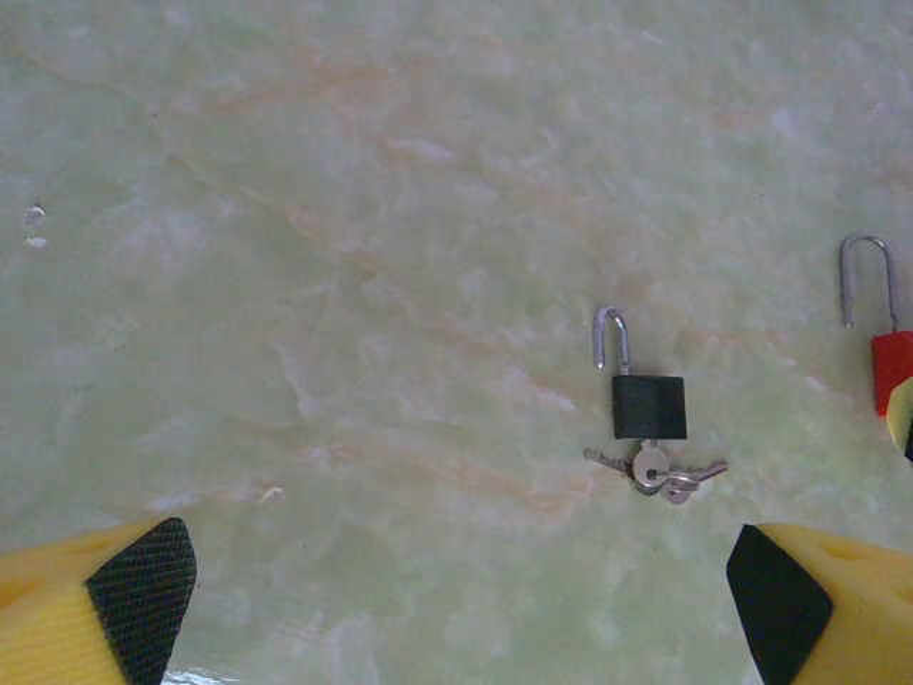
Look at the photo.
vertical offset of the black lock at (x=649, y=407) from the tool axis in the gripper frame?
down 0.071 m
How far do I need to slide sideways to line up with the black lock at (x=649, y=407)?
right 0.080 m
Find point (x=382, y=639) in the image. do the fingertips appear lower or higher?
higher
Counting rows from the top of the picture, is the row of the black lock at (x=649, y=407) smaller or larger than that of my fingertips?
smaller
